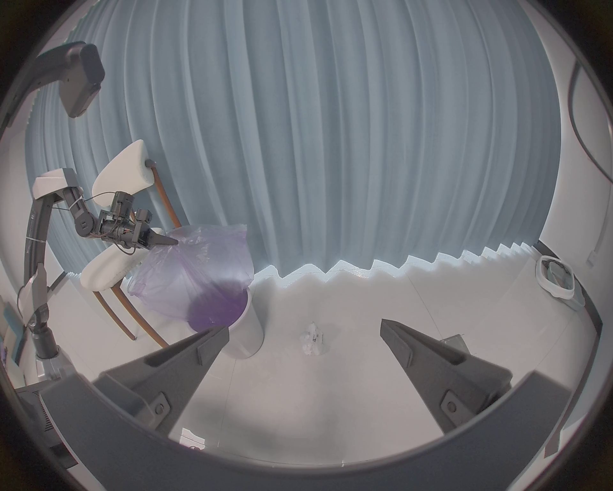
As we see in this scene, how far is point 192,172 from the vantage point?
57.5 centimetres

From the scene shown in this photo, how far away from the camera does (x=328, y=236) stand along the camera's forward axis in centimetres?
75.3

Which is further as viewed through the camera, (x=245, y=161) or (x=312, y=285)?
(x=312, y=285)

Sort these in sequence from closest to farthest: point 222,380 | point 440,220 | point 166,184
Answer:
1. point 222,380
2. point 166,184
3. point 440,220

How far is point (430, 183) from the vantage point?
60.6cm

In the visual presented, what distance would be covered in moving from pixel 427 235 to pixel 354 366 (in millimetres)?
734

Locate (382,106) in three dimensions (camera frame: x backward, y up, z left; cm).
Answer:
(-43.8, 48.6, -26.5)

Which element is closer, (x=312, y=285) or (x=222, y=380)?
(x=222, y=380)

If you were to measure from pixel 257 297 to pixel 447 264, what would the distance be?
1.105 meters

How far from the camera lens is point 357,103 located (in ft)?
1.445

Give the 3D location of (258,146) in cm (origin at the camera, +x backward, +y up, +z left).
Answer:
(-53.0, 35.8, 17.1)

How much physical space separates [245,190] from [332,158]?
372 mm

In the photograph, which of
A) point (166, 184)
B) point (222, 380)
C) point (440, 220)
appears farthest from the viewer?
point (440, 220)

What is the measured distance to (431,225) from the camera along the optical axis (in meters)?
0.730

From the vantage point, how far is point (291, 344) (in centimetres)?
56.8

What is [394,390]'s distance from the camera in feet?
1.260

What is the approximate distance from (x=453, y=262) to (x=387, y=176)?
73.9 centimetres

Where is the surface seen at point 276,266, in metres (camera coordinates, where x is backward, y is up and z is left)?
(-0.822, -0.099, 0.151)

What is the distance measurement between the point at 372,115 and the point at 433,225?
618mm

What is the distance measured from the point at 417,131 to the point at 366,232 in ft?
1.577

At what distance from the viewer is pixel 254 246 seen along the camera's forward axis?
0.787 meters

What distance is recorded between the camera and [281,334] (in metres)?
0.605

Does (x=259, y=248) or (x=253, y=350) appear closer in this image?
(x=253, y=350)
